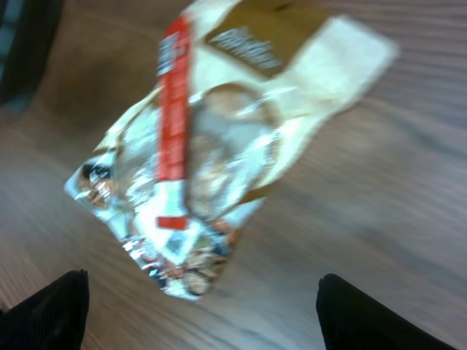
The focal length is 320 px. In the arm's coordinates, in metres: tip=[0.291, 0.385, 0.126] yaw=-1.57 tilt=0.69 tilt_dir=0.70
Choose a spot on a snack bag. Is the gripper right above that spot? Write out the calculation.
Snack bag: pixel (269, 63)
Where the gripper would land: (298, 240)
Offset right in the image ≈ -0.011 m
Offset up in the image ≈ 0.114 m
Image right, in the arm's axes = (cos(yaw), sin(yaw)) = (cos(-1.57), sin(-1.57)) = (0.001, -1.000)
Image up, in the arm's axes = (-sin(yaw), cos(yaw)) = (1.000, 0.001)
Move = offset right * image right + offset up * image up = -0.011 * (0.001, -1.000) + 0.114 * (1.000, 0.001) = (0.114, 0.011) m
Target = tip + move = (0.291, 0.385) + (0.114, 0.011) = (0.405, 0.396) m
Length of the move = sqrt(0.114^2 + 0.011^2) = 0.115 m
Lined up (within 0.02 m)? 0.115 >= 0.02, so no
